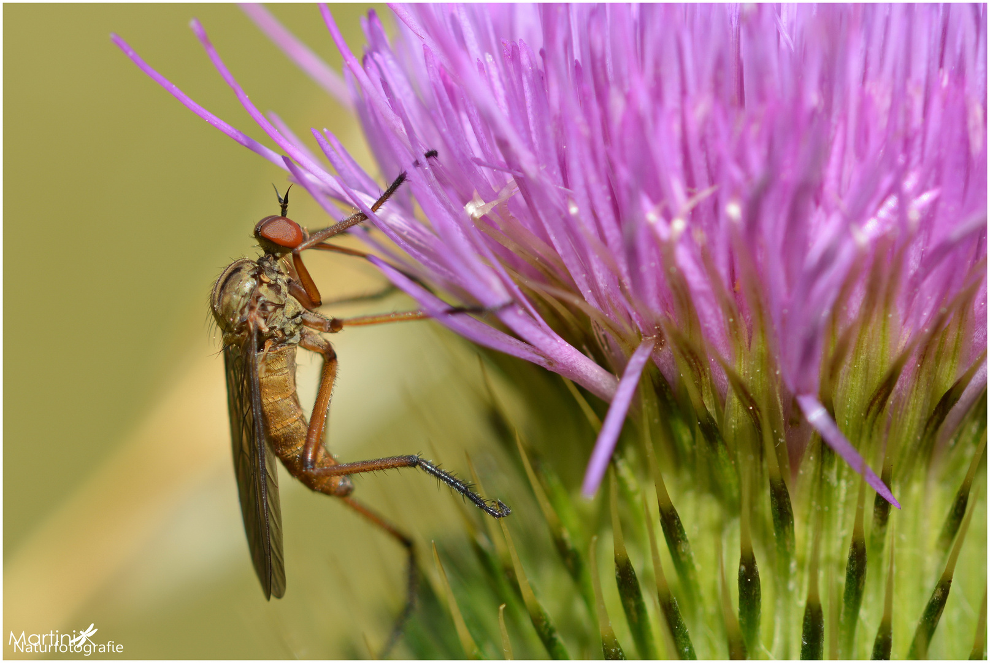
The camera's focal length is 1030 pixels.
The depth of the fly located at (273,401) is 0.03 meters.
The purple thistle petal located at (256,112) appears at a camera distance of 0.03 meters.
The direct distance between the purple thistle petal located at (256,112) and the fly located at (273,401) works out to 0.01 meters.
